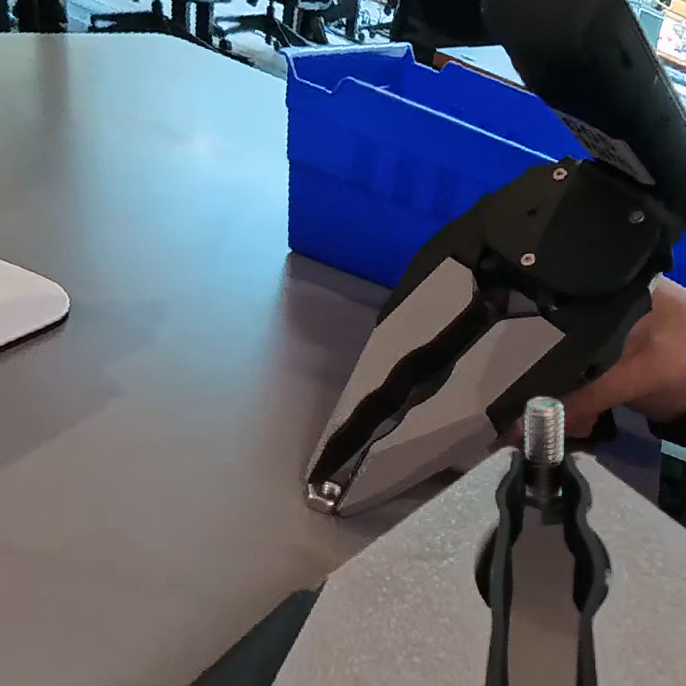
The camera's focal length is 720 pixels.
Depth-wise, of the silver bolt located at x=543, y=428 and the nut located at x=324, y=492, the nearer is the silver bolt.
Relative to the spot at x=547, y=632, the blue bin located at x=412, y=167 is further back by 7.8in.
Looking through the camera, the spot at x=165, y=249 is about 17.5in away.
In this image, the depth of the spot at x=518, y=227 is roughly 11.1in.
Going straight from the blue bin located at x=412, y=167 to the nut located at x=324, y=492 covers 8.5in.
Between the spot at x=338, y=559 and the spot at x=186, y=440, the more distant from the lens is the spot at x=186, y=440.
